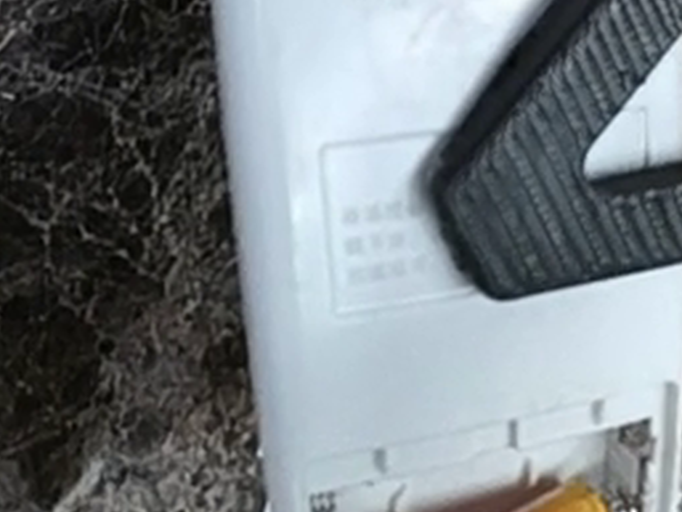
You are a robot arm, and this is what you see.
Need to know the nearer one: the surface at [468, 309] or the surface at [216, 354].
The surface at [468, 309]
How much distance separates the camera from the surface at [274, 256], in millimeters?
Around 92 millimetres
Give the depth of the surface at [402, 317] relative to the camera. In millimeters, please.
Around 96 millimetres
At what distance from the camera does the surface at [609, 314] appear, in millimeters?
Around 103 millimetres
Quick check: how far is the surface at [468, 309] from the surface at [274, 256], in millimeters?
Around 22 millimetres
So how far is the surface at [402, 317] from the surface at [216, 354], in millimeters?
Around 102 millimetres
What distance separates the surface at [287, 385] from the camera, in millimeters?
Around 96 millimetres
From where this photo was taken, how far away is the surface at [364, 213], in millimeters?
Around 92 millimetres
